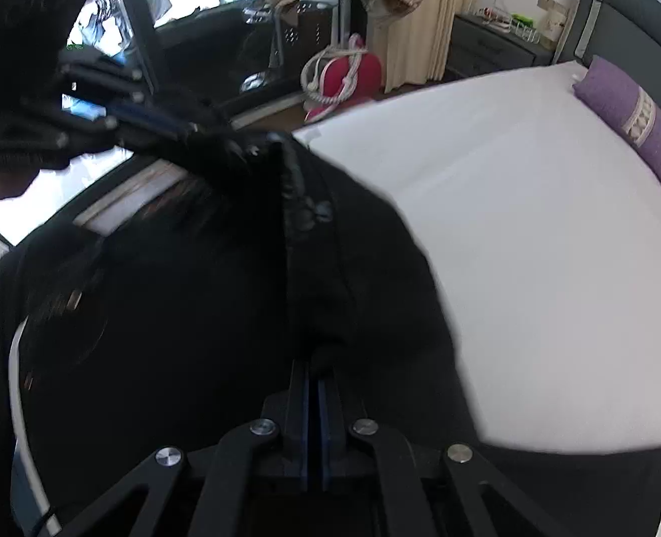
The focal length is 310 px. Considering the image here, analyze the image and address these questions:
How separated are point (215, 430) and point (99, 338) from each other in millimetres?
108

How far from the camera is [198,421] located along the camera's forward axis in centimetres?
14.7

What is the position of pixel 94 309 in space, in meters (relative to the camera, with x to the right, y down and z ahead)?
(-0.175, 0.029, 0.180)

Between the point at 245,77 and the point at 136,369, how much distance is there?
1.43 metres

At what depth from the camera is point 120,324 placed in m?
0.18

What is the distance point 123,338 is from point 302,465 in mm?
168

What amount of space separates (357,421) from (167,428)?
12.8cm

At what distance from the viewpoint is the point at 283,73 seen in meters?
1.24

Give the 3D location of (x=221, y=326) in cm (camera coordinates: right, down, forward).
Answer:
(-6.7, 3.6, 18.0)

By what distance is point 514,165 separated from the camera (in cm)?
32.5

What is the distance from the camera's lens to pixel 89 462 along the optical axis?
12.0 centimetres

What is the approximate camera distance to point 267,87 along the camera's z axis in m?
1.27

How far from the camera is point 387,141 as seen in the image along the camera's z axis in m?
0.32

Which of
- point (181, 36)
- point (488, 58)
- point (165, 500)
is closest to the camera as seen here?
point (165, 500)

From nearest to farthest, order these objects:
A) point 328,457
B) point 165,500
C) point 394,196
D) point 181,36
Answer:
point 165,500 → point 328,457 → point 394,196 → point 181,36

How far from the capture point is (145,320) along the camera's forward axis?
7.04 inches

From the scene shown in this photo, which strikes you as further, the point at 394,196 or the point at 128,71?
the point at 394,196

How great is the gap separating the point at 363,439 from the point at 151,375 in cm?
14.9

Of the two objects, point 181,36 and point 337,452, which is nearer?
point 337,452

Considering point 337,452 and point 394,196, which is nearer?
point 337,452

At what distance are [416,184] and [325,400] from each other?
0.25 meters

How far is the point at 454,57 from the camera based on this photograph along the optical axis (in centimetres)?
129.2

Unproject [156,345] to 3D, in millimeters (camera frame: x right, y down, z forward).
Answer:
(-110, 48, 170)
